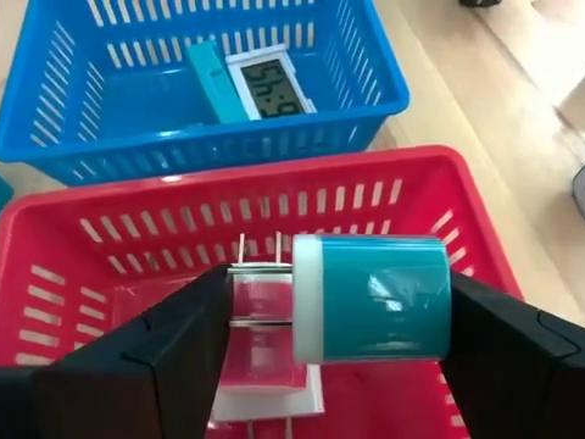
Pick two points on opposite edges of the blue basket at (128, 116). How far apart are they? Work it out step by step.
True size ≈ 15.4 cm
Edges: (4, 92), (408, 92)
Size in pixels = 408 − 4 = 404 px
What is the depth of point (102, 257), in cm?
15.7
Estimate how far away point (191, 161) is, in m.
0.153
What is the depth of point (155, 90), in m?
0.228
